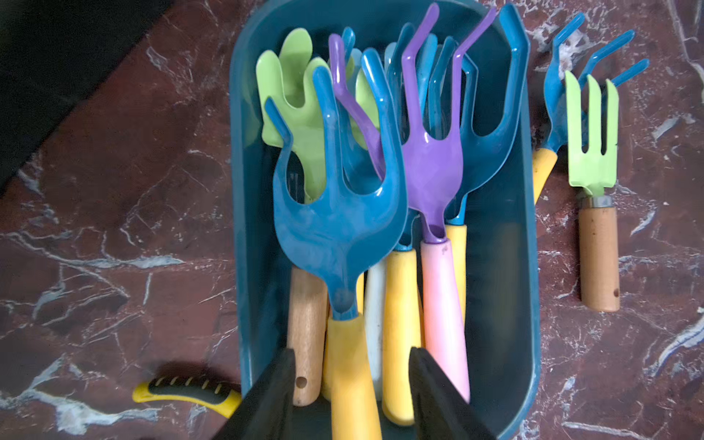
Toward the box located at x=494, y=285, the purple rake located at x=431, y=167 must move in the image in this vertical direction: down.
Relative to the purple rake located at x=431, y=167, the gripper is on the left.
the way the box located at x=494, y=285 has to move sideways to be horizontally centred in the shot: left.
